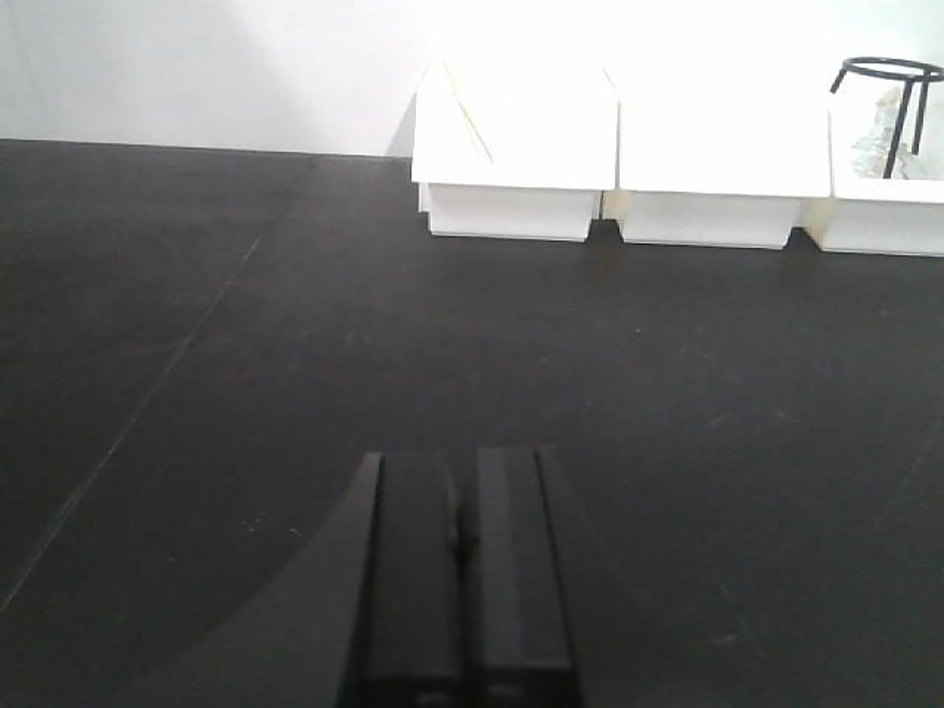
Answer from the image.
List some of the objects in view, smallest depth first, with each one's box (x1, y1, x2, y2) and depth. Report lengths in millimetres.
1. white plastic bin: [802, 86, 944, 257], 564 mm
2. clear plastic bag: [851, 87, 928, 180], 616 mm
3. black metal ring stand: [830, 56, 944, 178], 623 mm

